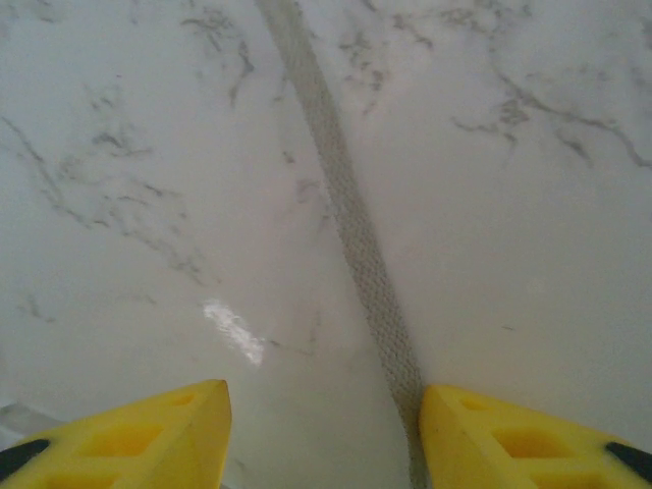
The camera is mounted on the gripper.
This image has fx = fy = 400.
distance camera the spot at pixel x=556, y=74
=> 0.079 metres.
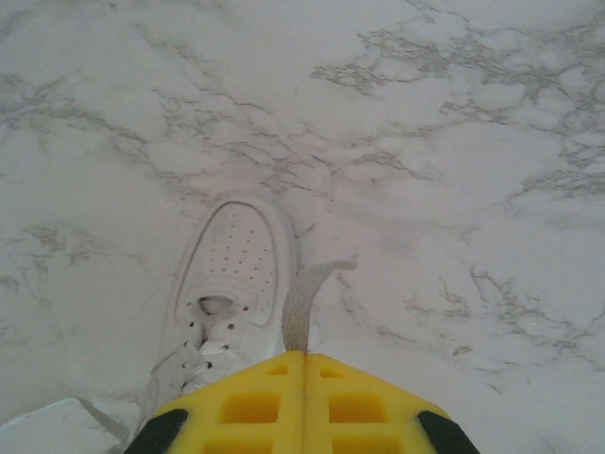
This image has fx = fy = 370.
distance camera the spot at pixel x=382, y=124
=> 0.315 metres.
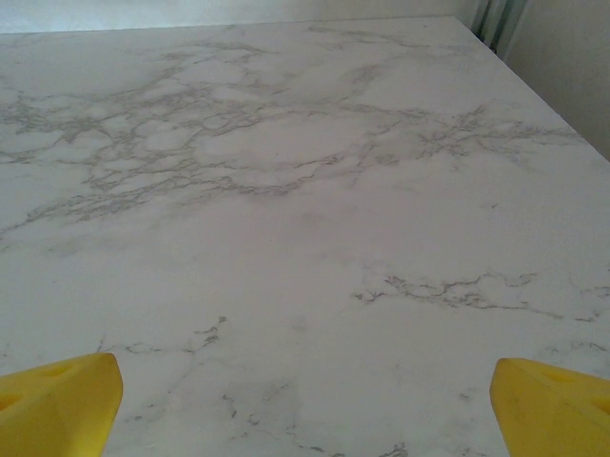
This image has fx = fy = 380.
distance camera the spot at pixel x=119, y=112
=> 0.285 metres.
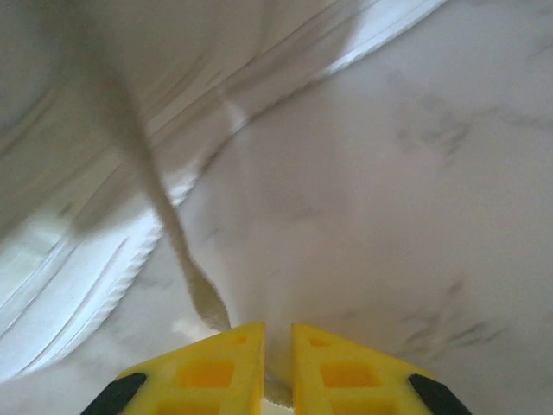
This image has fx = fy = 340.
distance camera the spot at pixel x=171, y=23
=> 0.121 metres.
